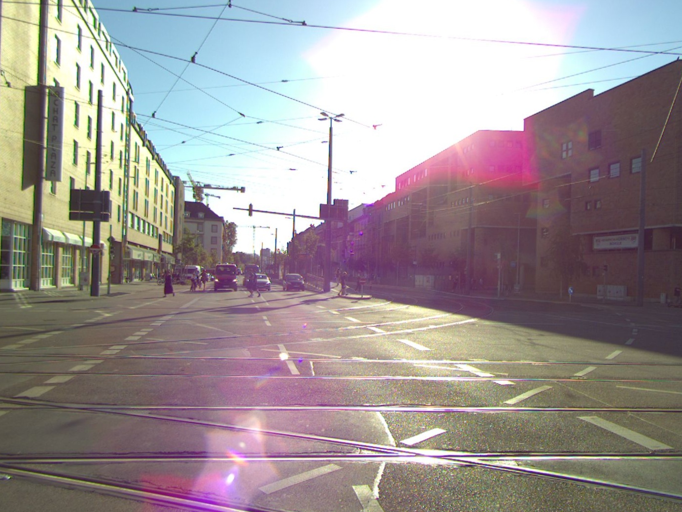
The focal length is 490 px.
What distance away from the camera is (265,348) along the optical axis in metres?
9.72

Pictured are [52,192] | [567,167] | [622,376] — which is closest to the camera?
[622,376]

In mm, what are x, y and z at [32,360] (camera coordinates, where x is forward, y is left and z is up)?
(8113, 5188, -1692)

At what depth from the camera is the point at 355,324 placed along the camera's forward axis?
48.7ft

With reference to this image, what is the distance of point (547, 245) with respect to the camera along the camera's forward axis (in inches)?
1838

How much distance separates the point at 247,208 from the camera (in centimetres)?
3510

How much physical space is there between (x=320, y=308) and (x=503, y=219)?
5144 cm

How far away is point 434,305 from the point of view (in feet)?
80.6

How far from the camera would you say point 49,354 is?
859cm

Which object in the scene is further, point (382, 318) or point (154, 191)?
point (154, 191)

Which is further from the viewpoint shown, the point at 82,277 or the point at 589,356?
the point at 82,277

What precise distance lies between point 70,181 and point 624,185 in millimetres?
48413

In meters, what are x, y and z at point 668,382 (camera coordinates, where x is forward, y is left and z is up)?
(7.52, -5.10, -1.89)

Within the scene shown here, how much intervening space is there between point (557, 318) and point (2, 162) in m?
27.9

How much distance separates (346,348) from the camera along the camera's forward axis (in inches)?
398

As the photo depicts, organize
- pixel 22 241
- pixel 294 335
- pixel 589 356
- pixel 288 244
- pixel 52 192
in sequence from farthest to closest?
pixel 288 244, pixel 52 192, pixel 22 241, pixel 294 335, pixel 589 356

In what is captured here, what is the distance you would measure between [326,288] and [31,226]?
70.2 feet

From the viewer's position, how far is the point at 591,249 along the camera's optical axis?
54.5 m

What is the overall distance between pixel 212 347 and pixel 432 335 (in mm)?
5634

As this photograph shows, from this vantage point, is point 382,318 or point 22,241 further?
point 22,241

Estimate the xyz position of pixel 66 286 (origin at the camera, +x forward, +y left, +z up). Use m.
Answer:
(35.90, 20.37, -2.17)

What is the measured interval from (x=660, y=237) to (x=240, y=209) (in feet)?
121

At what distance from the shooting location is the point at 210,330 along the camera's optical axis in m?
12.5
